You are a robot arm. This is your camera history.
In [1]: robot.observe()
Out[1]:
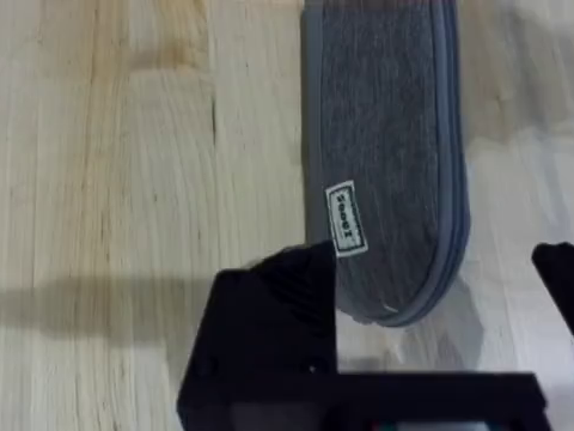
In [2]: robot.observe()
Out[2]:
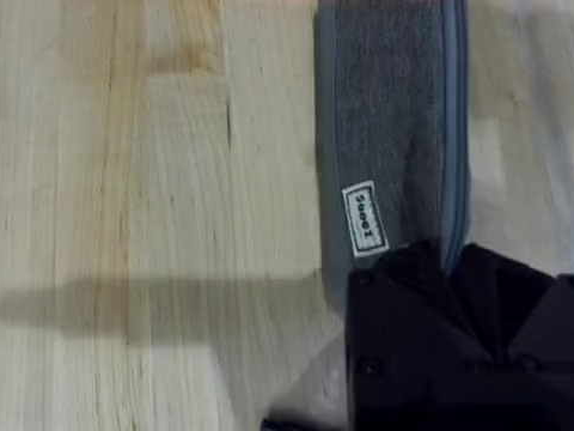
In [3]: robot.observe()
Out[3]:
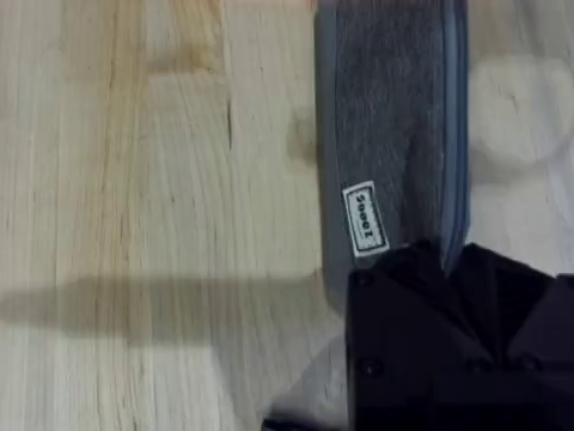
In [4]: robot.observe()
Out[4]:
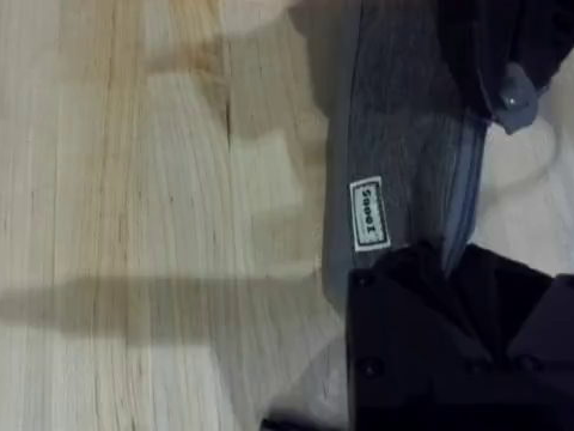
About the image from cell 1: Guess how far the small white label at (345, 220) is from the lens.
~22 cm.

